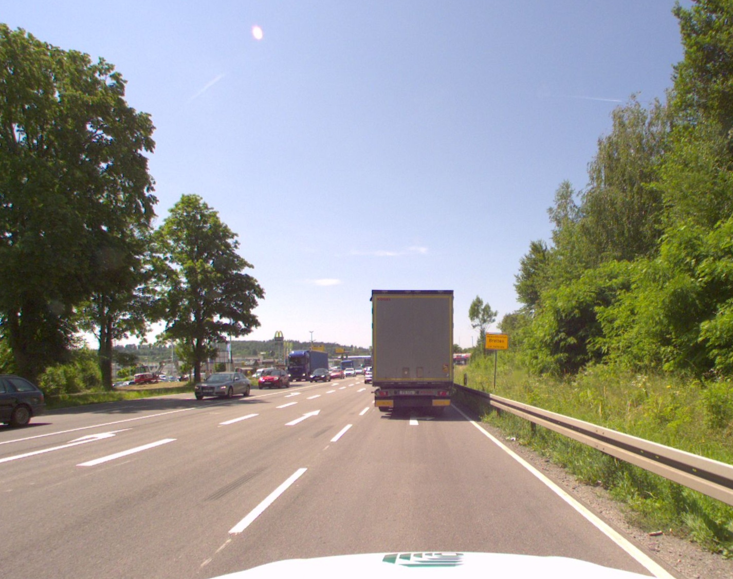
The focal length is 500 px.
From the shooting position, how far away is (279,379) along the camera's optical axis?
133 feet

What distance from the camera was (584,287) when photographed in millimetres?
19597

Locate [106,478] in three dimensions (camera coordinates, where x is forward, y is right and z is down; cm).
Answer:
(721, -368, 269)

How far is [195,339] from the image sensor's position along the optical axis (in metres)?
49.5

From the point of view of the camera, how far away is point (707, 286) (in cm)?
1204

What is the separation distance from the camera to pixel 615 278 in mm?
20986

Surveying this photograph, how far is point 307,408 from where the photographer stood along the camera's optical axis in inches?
769

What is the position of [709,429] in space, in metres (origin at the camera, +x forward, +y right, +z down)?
(7.67, 5.83, 2.32)

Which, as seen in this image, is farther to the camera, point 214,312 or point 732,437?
point 214,312

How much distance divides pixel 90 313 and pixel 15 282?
20.3 metres

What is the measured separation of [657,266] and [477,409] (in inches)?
289

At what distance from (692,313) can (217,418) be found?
14.0m

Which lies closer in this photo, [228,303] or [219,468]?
[219,468]

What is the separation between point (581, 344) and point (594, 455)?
1502cm

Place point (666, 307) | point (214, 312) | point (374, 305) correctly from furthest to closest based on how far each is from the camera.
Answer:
point (214, 312) > point (374, 305) > point (666, 307)

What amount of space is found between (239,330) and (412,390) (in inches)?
1497

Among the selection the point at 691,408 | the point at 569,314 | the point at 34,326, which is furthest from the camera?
the point at 34,326

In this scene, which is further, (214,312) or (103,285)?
(214,312)

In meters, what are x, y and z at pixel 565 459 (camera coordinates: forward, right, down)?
(7.21, 3.11, 2.60)

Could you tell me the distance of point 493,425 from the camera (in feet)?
42.5

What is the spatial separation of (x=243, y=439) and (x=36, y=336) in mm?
22102

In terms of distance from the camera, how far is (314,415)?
16258 mm

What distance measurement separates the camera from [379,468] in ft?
24.0
